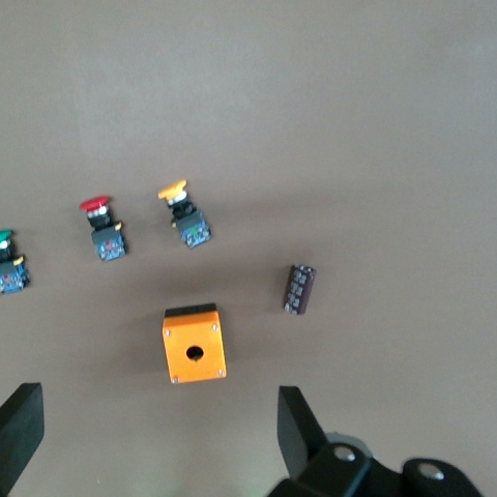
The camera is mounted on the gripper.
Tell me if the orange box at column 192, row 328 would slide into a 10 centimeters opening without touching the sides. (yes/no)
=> Yes.
